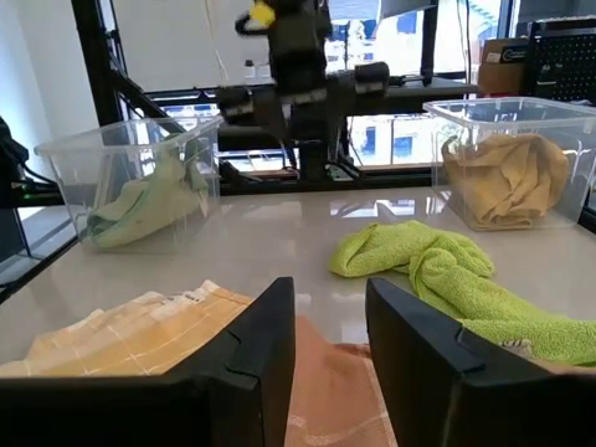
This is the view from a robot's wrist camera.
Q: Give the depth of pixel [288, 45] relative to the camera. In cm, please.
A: about 36.6 centimetres
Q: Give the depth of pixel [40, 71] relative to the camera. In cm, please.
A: about 323.0 centimetres
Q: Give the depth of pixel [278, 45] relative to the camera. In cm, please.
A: about 36.7 centimetres
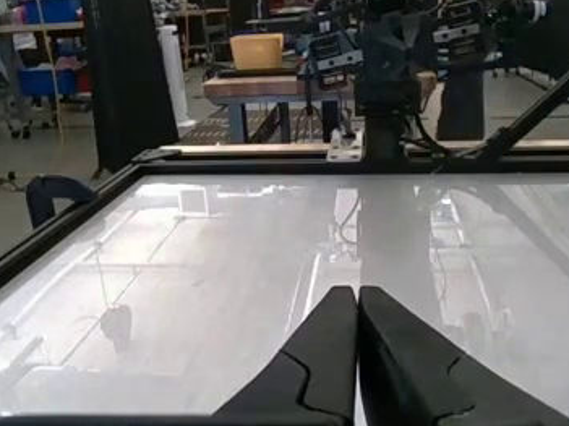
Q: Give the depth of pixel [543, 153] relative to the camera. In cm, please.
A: about 72.4 centimetres
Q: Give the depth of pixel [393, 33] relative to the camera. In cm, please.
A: about 54.5 centimetres
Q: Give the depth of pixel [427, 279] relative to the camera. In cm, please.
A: about 45.3 centimetres
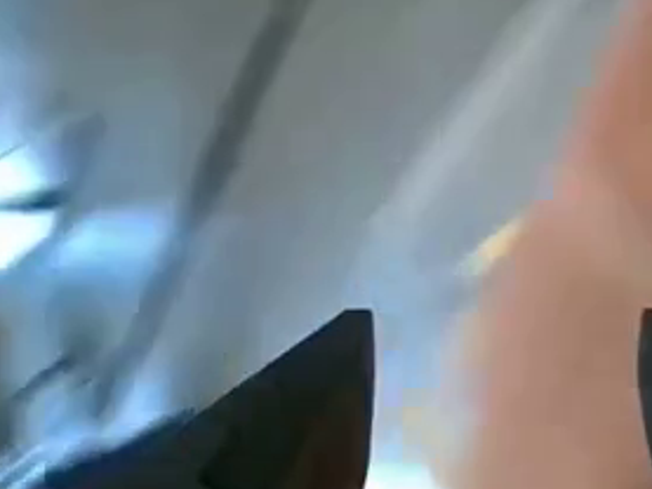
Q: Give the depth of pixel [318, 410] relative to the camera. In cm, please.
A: about 7.4 centimetres
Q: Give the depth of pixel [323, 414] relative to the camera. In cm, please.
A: about 7.5 centimetres
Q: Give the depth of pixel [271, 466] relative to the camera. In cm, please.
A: about 6.4 centimetres
